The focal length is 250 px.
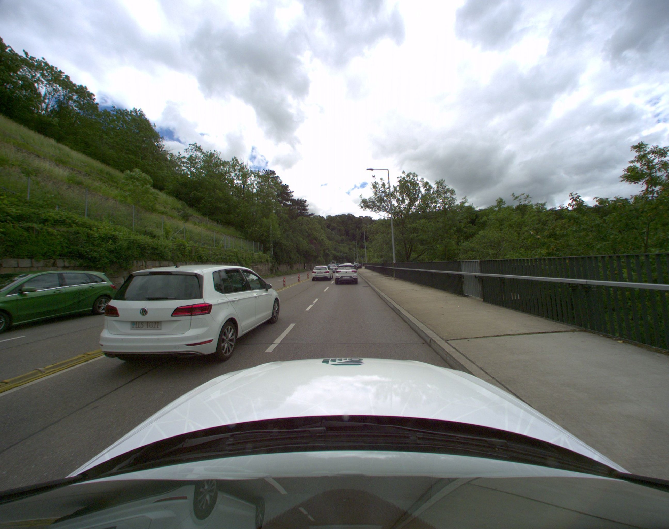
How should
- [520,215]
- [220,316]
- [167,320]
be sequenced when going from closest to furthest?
[167,320]
[220,316]
[520,215]

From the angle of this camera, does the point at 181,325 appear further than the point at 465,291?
No

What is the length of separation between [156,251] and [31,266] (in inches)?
236

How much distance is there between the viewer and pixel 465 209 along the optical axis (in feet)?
69.1

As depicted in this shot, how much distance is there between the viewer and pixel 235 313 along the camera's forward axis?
437 cm

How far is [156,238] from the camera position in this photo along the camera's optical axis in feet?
57.1

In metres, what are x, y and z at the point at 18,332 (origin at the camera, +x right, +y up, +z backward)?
(-8.17, -1.76, -6.39)

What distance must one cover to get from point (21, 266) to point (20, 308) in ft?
12.3

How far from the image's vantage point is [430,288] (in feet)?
40.4

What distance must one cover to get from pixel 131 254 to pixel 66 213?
9.53 ft

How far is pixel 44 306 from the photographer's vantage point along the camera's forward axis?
7080 mm

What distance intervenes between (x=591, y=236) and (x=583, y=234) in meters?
1.63

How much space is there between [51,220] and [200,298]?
11.9 metres

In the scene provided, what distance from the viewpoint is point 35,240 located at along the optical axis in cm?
932

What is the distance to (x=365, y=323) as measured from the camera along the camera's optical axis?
671 cm

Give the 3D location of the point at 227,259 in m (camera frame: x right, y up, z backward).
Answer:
(-10.79, 0.35, -24.13)

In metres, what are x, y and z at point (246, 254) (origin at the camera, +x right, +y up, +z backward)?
(-11.37, 1.03, -30.66)

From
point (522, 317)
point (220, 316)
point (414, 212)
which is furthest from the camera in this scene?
point (414, 212)

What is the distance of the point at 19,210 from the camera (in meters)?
9.62

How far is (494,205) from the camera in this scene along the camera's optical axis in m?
22.0

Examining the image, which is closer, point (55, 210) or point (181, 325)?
point (181, 325)

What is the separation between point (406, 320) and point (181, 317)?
17.1 ft
